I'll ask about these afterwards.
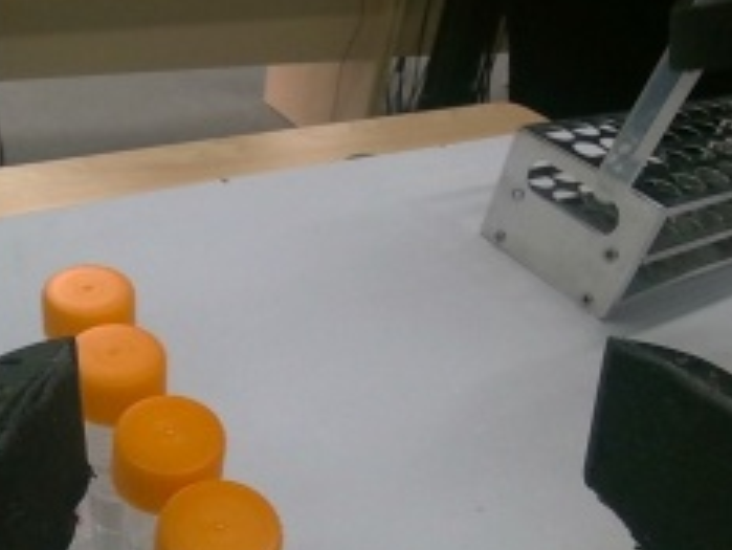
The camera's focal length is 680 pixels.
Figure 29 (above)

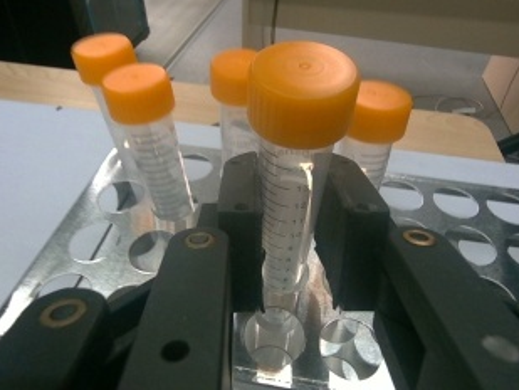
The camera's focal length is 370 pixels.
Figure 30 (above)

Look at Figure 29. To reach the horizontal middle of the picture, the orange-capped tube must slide right.
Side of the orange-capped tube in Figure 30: right.
